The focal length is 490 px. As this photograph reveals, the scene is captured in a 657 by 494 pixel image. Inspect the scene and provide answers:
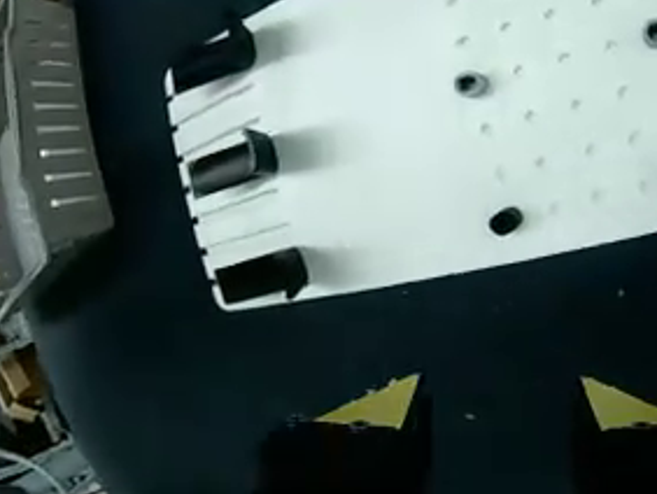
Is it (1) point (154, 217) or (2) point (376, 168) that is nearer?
(2) point (376, 168)

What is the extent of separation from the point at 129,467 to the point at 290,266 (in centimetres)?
45.1

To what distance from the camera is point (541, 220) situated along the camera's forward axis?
191mm

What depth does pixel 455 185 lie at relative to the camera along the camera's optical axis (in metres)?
0.210

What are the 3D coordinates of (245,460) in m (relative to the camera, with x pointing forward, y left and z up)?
(0.375, 0.078, -0.171)

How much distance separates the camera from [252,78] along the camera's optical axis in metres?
0.263

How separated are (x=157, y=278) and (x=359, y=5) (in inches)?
10.05

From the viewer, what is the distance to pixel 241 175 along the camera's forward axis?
0.825 ft

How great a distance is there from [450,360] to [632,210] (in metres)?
0.120

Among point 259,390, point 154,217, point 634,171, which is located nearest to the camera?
point 634,171

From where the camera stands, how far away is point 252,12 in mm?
266

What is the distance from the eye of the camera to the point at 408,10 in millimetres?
203

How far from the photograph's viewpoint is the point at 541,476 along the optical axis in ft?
0.769

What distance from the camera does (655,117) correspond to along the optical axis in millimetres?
154

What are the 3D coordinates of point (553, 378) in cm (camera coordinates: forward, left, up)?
(21.6, -10.5, -6.7)

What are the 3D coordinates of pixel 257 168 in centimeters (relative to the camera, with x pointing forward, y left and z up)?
(23.5, 3.5, 3.6)

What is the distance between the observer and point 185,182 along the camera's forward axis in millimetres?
313

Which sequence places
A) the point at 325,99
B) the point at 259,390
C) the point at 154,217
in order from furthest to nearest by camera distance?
the point at 154,217
the point at 259,390
the point at 325,99

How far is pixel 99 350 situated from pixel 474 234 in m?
0.429

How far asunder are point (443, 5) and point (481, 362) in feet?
0.566

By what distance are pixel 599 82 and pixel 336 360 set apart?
0.206 meters

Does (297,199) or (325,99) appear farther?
(297,199)

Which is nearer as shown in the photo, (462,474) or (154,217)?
(462,474)
